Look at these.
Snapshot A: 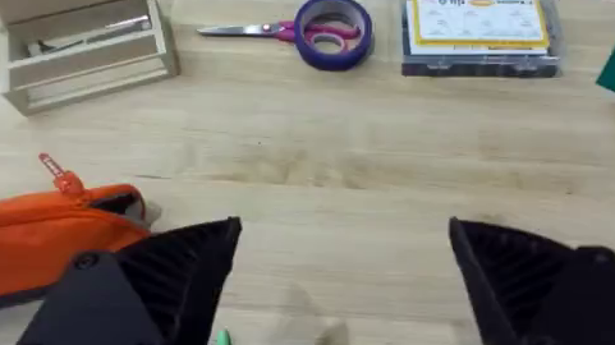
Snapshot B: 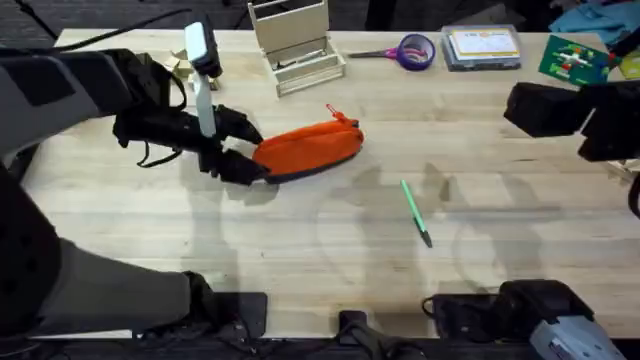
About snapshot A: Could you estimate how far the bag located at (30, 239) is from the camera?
41.5 centimeters

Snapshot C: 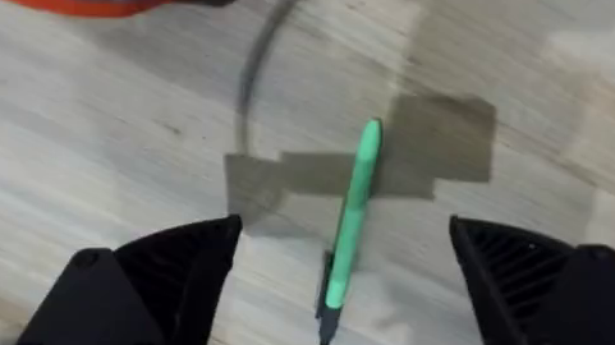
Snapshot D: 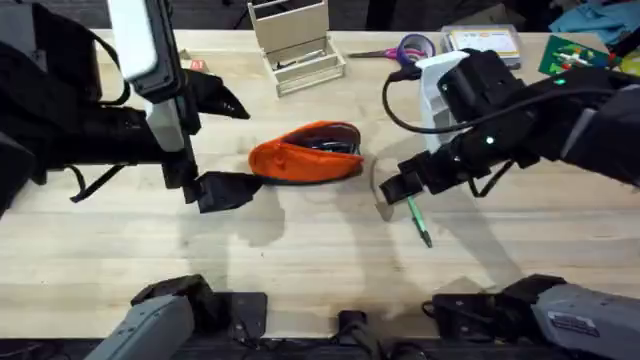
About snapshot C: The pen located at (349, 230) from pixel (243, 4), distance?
12.4 centimeters

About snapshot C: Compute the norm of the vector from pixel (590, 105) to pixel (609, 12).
4.1 centimeters

